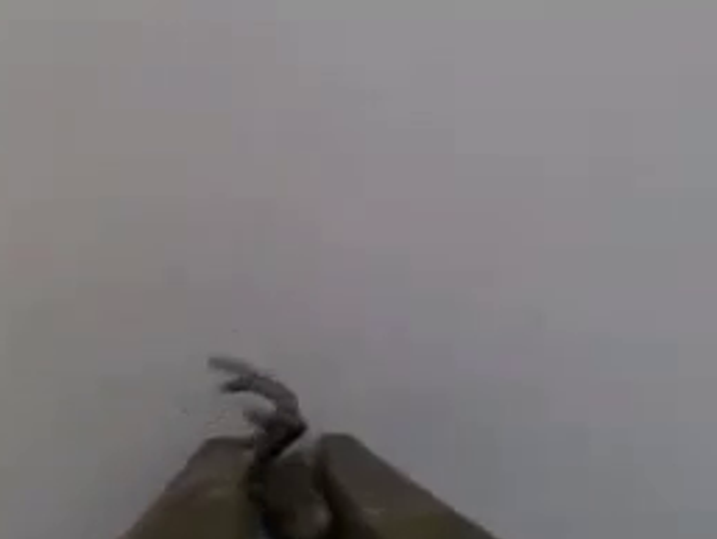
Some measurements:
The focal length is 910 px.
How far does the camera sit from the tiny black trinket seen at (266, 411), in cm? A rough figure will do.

10 cm or so.

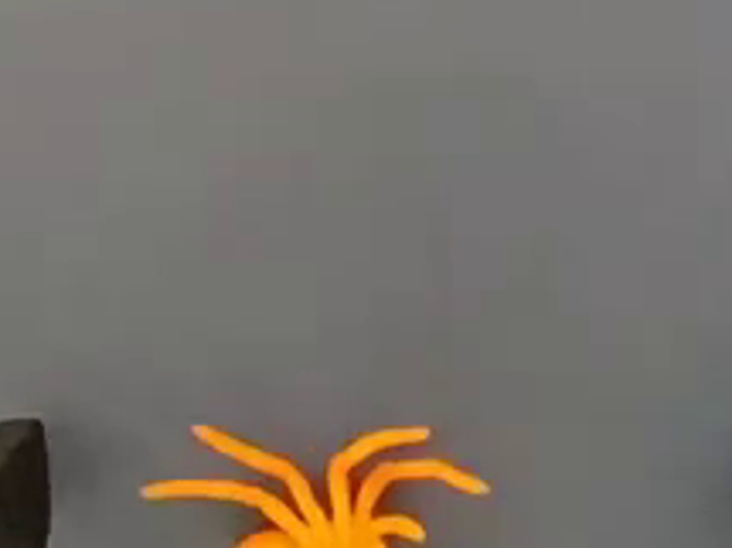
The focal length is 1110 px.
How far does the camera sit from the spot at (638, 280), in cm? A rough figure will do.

12 cm or so.

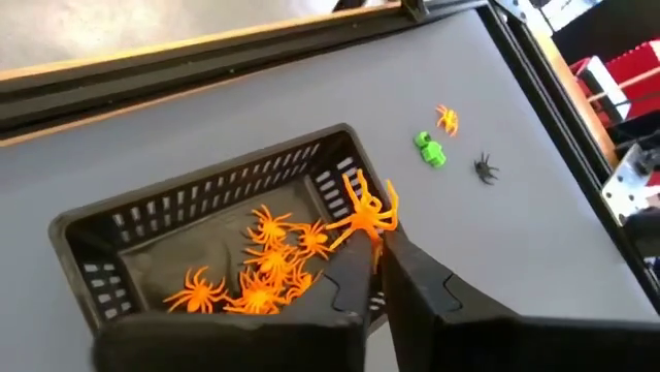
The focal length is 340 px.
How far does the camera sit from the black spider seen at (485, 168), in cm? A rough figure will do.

35 cm or so.

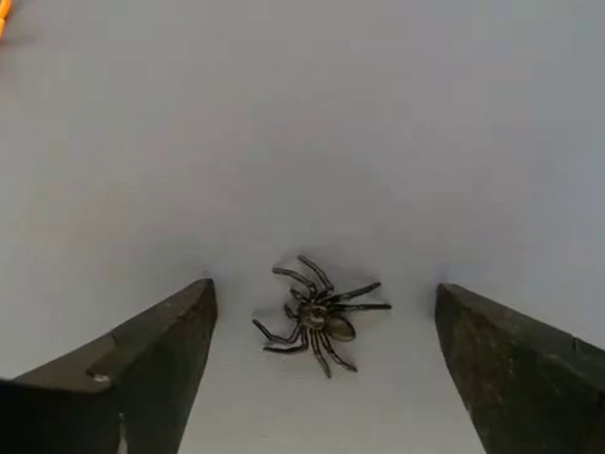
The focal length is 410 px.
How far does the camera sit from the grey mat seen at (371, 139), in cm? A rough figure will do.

11 cm or so.

